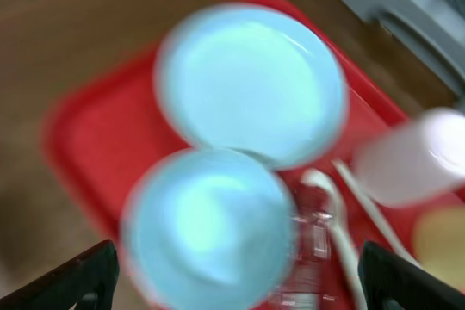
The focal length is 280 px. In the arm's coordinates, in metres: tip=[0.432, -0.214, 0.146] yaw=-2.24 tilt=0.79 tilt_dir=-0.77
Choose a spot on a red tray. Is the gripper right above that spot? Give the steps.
Red tray: pixel (77, 146)
Spot straight below the gripper: (220, 253)
Gap right in the picture: about -0.131 m
Gap up in the picture: about 0.089 m
Picture right, in the arm's axes = (cos(yaw), sin(yaw)) = (cos(-2.24), sin(-2.24)) = (-0.620, -0.784)
Picture up, in the arm's axes = (-sin(yaw), cos(yaw)) = (0.784, -0.620)
Move = gap right * picture right + gap up * picture up = -0.131 * (-0.620, -0.784) + 0.089 * (0.784, -0.620) = (0.151, 0.048) m
Target = tip + move = (0.432, -0.214) + (0.151, 0.048) = (0.583, -0.166) m
Length of the move = sqrt(0.151^2 + 0.048^2) = 0.158 m
Lined up (within 0.02 m)? 0.158 >= 0.02, so no
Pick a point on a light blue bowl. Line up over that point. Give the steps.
Light blue bowl: pixel (210, 227)
Spot straight below the gripper: (220, 253)
Gap right in the picture: about -0.009 m
Gap up in the picture: about 0.021 m
Picture right, in the arm's axes = (cos(yaw), sin(yaw)) = (cos(-2.24), sin(-2.24)) = (-0.620, -0.784)
Picture up, in the arm's axes = (-sin(yaw), cos(yaw)) = (0.784, -0.620)
Move = gap right * picture right + gap up * picture up = -0.009 * (-0.620, -0.784) + 0.021 * (0.784, -0.620) = (0.022, -0.006) m
Target = tip + move = (0.432, -0.214) + (0.022, -0.006) = (0.454, -0.220) m
Length of the move = sqrt(0.022^2 + (-0.006)^2) = 0.023 m
Lined up before moving (within 0.02 m)? 0.023 >= 0.02, so no
